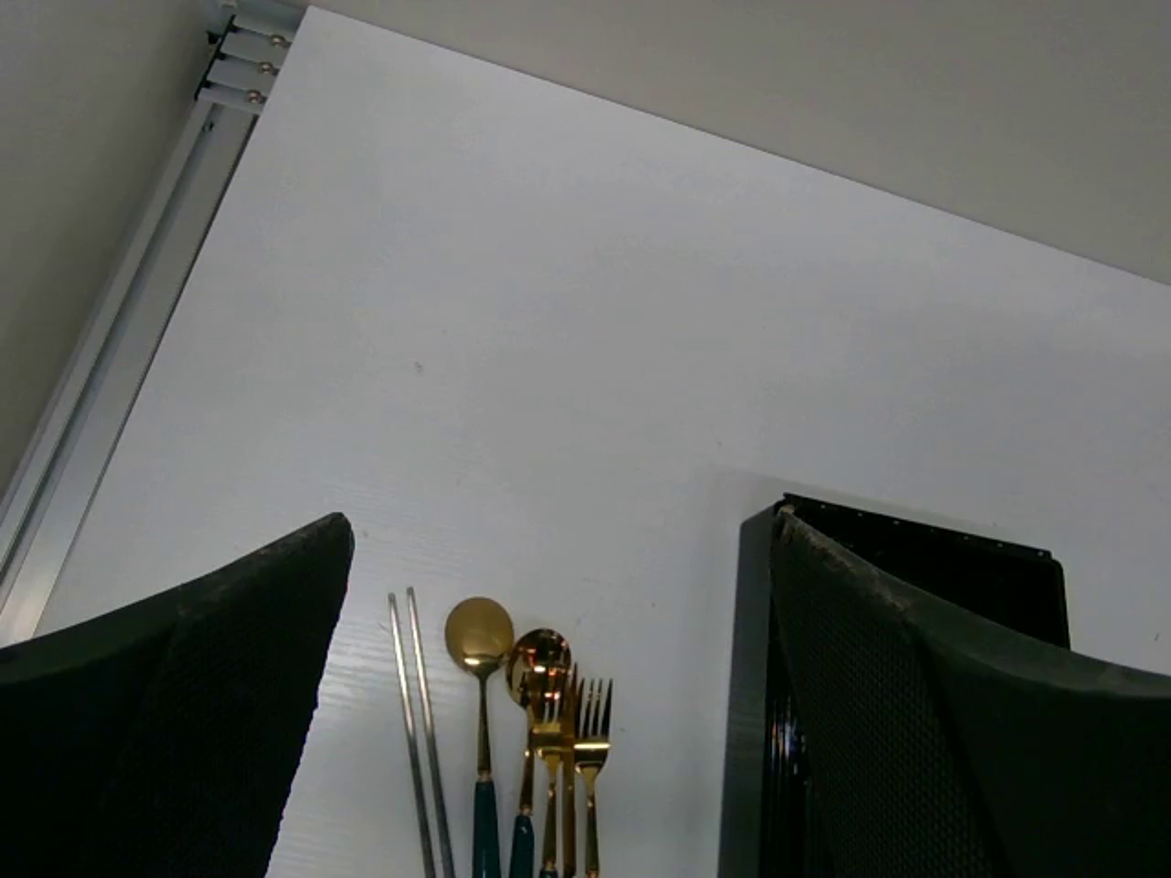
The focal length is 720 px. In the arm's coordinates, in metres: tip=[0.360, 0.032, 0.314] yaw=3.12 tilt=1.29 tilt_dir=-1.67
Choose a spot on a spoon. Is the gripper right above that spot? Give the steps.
Spoon: at (478, 635)
Where the gripper would land: (445, 667)
Gap right in the image ≈ 0.018 m
Gap up in the image ≈ 0.018 m
Image right, in the arm's axes = (cos(yaw), sin(yaw)) = (cos(3.12), sin(3.12)) = (-1.000, 0.022)
Image up, in the arm's axes = (-sin(yaw), cos(yaw)) = (-0.022, -1.000)
Move = gap right × image right + gap up × image up = 0.018 × (-1.000, 0.022) + 0.018 × (-0.022, -1.000) = (-0.018, -0.018) m
Goal = tip + move = (0.360, 0.032) + (-0.018, -0.018) = (0.342, 0.014) m
Length of the move = √((-0.018)² + (-0.018)²) = 0.025 m
Lined up (within 0.02 m)? 0.025 ≥ 0.02, so no
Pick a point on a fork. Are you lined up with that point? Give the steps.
Fork: at (591, 749)
Where the gripper would land: (445, 667)
Gap right in the image ≈ 0.088 m
Gap up in the image ≈ -0.043 m
Image right, in the arm's axes = (cos(yaw), sin(yaw)) = (cos(3.12), sin(3.12)) = (-1.000, 0.022)
Image up, in the arm's axes = (-sin(yaw), cos(yaw)) = (-0.022, -1.000)
Move = gap right × image right + gap up × image up = 0.088 × (-1.000, 0.022) + (-0.043) × (-0.022, -1.000) = (-0.087, 0.045) m
Goal = tip + move = (0.360, 0.032) + (-0.087, 0.045) = (0.273, 0.077) m
Length of the move = √((-0.087)² + 0.045²) = 0.098 m
Lined up (within 0.02 m)? 0.098 ≥ 0.02, so no
